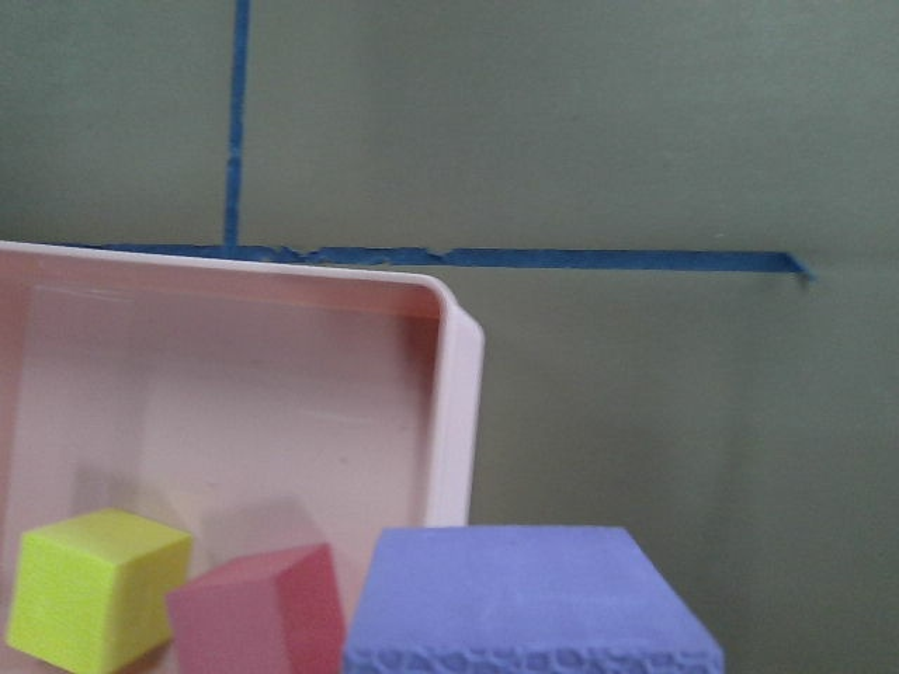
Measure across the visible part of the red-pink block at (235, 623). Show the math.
True span ≈ 7.6 cm
Edge pixels: (175, 634), (338, 607)
Span in pixels = sqrt((338 - 175)^2 + (634 - 607)^2) = 165 px
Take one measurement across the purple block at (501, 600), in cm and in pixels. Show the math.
True span ≈ 6.1 cm
Edge pixels: (361, 600), (680, 600)
Span in pixels = 680 - 361 = 319 px
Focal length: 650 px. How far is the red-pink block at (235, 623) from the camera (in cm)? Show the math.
Depth = focal length * true span / span in pixels = 650 * 7.6 / 165 = 29.9 cm
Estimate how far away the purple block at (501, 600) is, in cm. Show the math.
Depth = focal length * true span / span in pixels = 650 * 6.1 / 319 = 12.4 cm
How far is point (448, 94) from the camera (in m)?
0.36
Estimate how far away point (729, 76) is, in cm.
32.0
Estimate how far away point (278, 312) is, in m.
0.37
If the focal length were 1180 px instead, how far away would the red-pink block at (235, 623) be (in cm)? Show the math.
Depth = focal length * true span / span in pixels = 1180 * 7.6 / 165 = 54.4 cm
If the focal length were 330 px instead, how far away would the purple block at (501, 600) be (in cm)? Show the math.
Depth = focal length * true span / span in pixels = 330 * 6.1 / 319 = 6.3 cm
